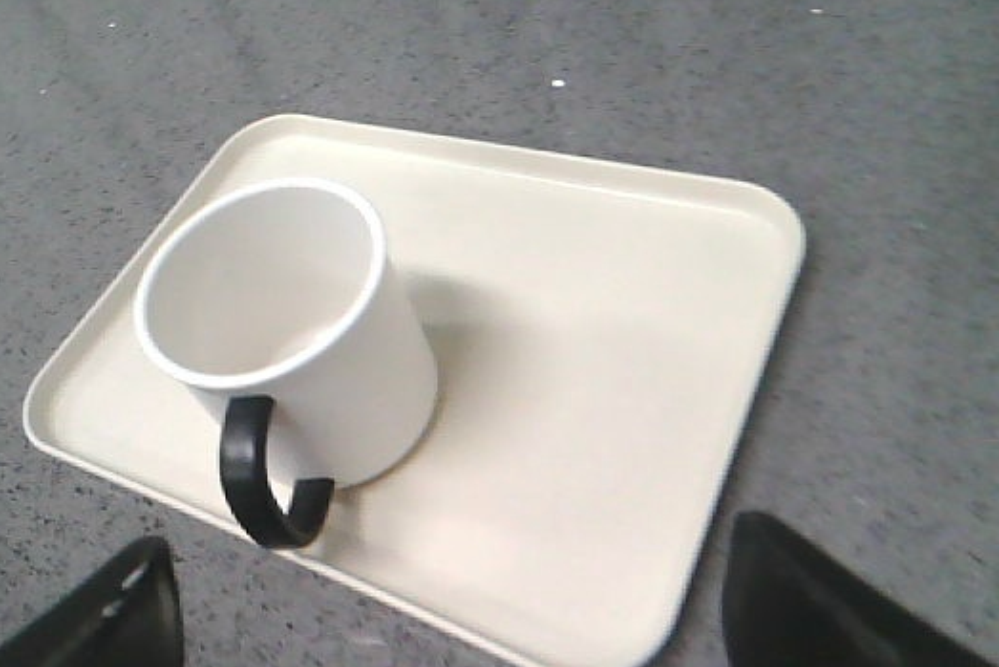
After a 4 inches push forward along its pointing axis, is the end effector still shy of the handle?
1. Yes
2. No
1.
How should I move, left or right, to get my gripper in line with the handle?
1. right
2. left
2.
